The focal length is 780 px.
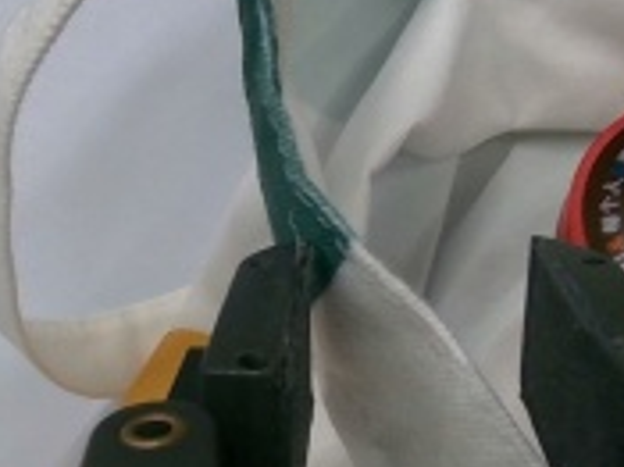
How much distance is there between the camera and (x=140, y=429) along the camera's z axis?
2.78 inches

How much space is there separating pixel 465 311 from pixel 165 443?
15.6 centimetres

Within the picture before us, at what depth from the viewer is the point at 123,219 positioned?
24.8 cm

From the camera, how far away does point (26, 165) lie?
0.875 ft

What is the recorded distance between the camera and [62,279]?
0.784 feet

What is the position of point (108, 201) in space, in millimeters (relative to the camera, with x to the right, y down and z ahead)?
(-65, -10, 253)

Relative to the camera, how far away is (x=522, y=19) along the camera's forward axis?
208mm

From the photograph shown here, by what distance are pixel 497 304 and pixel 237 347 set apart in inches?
5.81

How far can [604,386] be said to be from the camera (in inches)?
3.03

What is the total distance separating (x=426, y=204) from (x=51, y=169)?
128 mm

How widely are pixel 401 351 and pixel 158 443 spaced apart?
4.2 centimetres

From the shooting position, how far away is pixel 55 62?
0.292 meters

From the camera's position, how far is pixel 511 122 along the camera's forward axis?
223 millimetres

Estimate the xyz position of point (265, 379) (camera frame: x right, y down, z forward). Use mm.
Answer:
(-4, 14, 73)

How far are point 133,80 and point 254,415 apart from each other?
0.226 metres

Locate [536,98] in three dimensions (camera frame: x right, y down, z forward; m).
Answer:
(0.064, -0.038, 0.218)

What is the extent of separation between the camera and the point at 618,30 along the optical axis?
8.10 inches

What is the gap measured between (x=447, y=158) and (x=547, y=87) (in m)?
0.034
